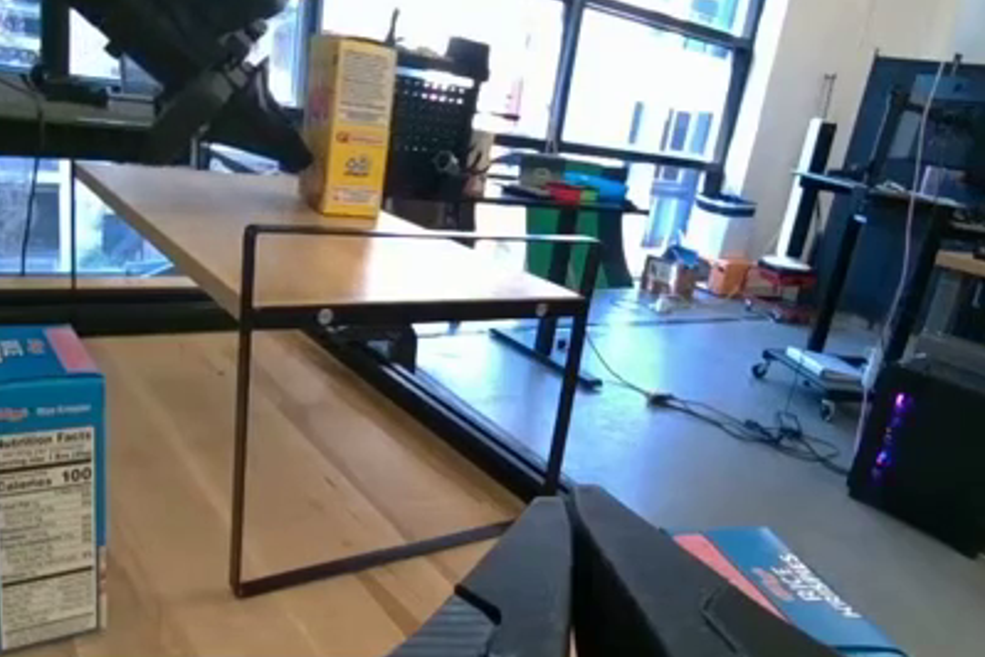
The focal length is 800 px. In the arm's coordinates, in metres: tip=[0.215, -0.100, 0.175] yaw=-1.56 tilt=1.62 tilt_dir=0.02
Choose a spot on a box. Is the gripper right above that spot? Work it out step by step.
Box: at (33, 379)
Going straight down, the gripper lands: below the image
Error right in the image ≈ -0.178 m
Error up in the image ≈ 0.188 m
Image right, in the arm's axes = (cos(yaw), sin(yaw)) = (cos(-1.56), sin(-1.56)) = (0.011, -1.000)
Image up, in the arm's axes = (-sin(yaw), cos(yaw)) = (1.000, 0.011)
Move = error right × image right + error up × image up = -0.178 × (0.011, -1.000) + 0.188 × (1.000, 0.011) = (0.186, 0.180) m
New position = tip + move = (0.215, -0.100) + (0.186, 0.180) = (0.401, 0.080) m
Length of the move = √(0.186² + 0.180²) = 0.259 m
Lined up (within 0.02 m)? 0.259 ≥ 0.02, so no
